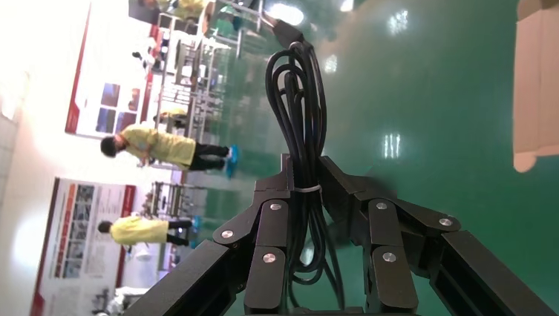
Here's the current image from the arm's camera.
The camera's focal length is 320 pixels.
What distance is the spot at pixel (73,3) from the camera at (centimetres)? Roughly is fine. 464 cm
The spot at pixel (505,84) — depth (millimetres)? 496 mm
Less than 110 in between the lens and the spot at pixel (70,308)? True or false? false
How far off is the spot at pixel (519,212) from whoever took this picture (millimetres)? 464 mm
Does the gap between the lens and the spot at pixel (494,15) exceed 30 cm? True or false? true
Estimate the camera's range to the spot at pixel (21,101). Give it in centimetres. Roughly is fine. 455 cm
